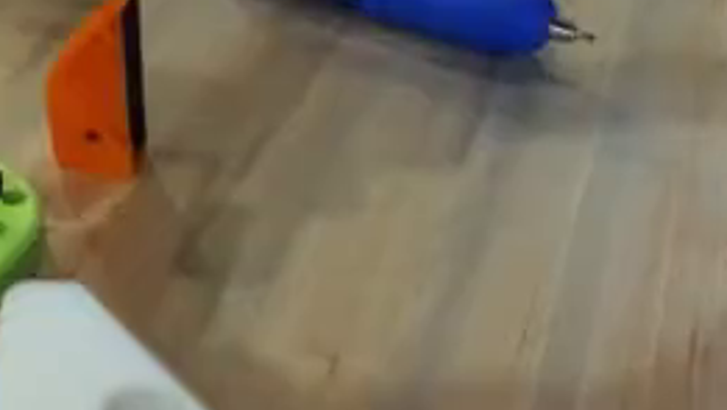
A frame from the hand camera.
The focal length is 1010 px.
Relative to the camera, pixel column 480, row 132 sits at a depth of 50 cm.
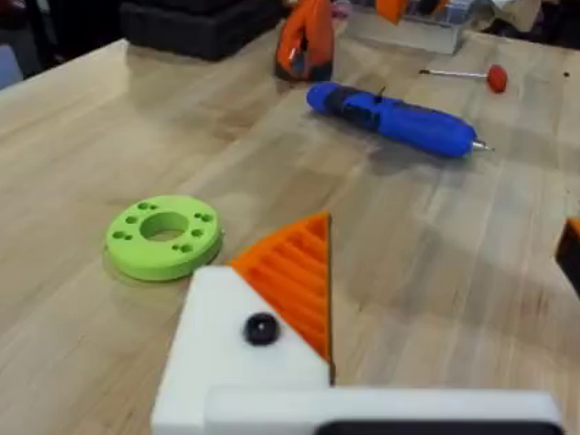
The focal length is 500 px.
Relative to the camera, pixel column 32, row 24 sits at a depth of 238 cm.
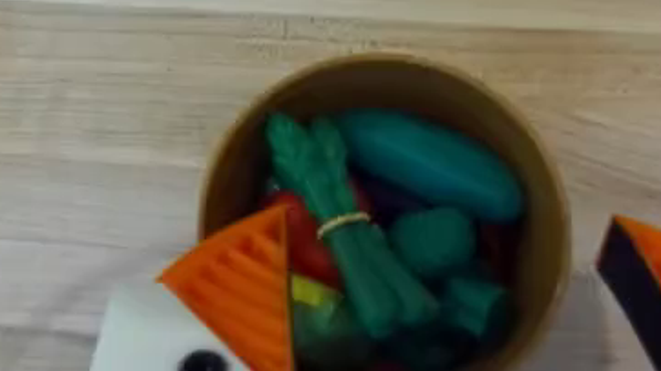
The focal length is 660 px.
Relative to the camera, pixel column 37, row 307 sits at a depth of 34 cm.
